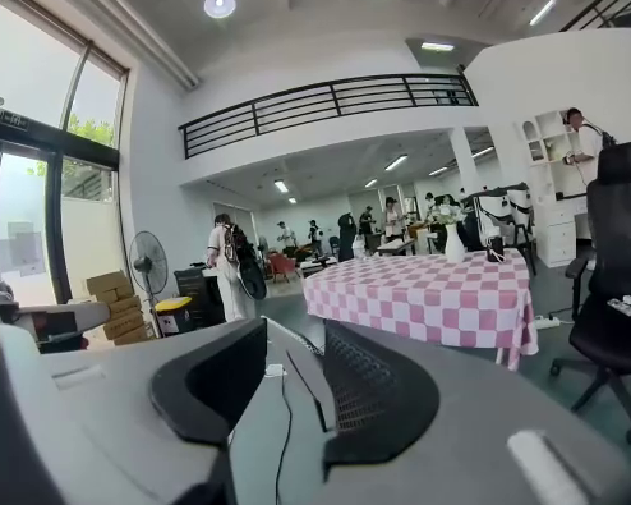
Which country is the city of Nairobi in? Nairobi is in Kenya.
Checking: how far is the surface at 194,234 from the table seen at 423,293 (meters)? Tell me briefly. Roughly 3.83 m.
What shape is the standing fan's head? Round
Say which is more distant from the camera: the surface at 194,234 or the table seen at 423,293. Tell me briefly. I think the surface at 194,234.
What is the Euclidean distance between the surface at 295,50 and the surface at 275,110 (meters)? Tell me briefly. That's roughly 1.57 m.
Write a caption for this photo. People stand around a bright, high-ceilinged workspace with a balcony above.
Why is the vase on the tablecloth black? The vase on the tablecloth is actually white, not black.
